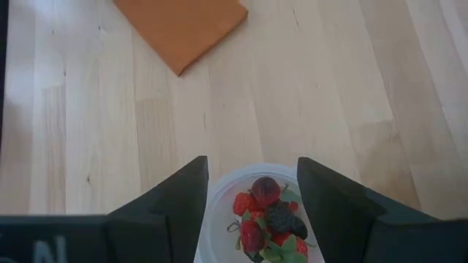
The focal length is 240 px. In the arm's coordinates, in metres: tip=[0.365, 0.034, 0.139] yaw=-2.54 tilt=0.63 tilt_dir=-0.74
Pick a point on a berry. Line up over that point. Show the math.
Berry: at (265, 187)
Where the gripper would land: (263, 177)
Offset right in the image ~ 0.001 m
Offset up in the image ~ -0.006 m
Image right, in the arm's axes = (cos(yaw), sin(yaw)) = (cos(-2.54), sin(-2.54)) = (-0.824, -0.566)
Image up, in the arm's axes = (-sin(yaw), cos(yaw)) = (0.566, -0.824)
Move = offset right * image right + offset up * image up = 0.001 * (-0.824, -0.566) + (-0.006) * (0.566, -0.824) = (-0.004, 0.004) m
New position = tip + move = (0.365, 0.034) + (-0.004, 0.004) = (0.361, 0.038) m
Length of the move = sqrt((-0.004)**2 + 0.004**2) = 0.006 m
Lined up to begin with (within 0.02 m)? 0.006 < 0.02, so yes
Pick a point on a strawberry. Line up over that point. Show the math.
Strawberry: at (252, 240)
Where the gripper would land: (263, 177)
Offset right in the image ~ -0.011 m
Offset up in the image ~ -0.047 m
Image right, in the arm's axes = (cos(yaw), sin(yaw)) = (cos(-2.54), sin(-2.54)) = (-0.824, -0.566)
Image up, in the arm's axes = (-sin(yaw), cos(yaw)) = (0.566, -0.824)
Move = offset right * image right + offset up * image up = -0.011 * (-0.824, -0.566) + (-0.047) * (0.566, -0.824) = (-0.018, 0.045) m
New position = tip + move = (0.365, 0.034) + (-0.018, 0.045) = (0.347, 0.079) m
Length of the move = sqrt((-0.018)**2 + 0.045**2) = 0.048 m
Lined up to begin with (within 0.02 m)? 0.048 >= 0.02, so no
